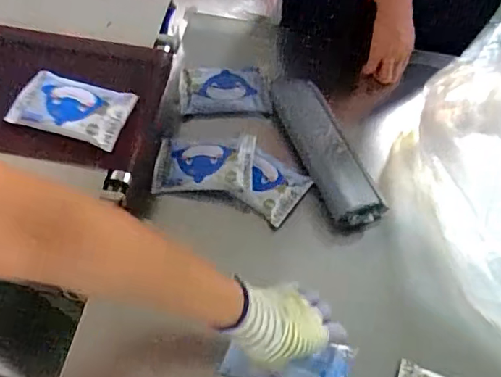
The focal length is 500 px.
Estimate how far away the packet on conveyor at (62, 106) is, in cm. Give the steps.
Opposite edges: (18, 93), (125, 124)
True size ≈ 14.4 cm
Size in pixels = √((125 - 18)² + (124 - 93)²) = 111 px
Distance from the camera = focal length · true size / size in pixels = 500 · 14.4 / 111 = 64.9 cm
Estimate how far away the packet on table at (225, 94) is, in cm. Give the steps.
Opposite edges: (178, 91), (268, 91)
True size ≈ 13.9 cm
Size in pixels = 268 - 178 = 90 px
Distance from the camera = focal length · true size / size in pixels = 500 · 13.9 / 90 = 77.2 cm
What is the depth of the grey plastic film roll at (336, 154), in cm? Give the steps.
Opposite edges: (286, 78), (366, 226)
True size ≈ 24.5 cm
Size in pixels = √((366 - 286)² + (226 - 78)²) = 168 px
Distance from the camera = focal length · true size / size in pixels = 500 · 24.5 / 168 = 72.9 cm
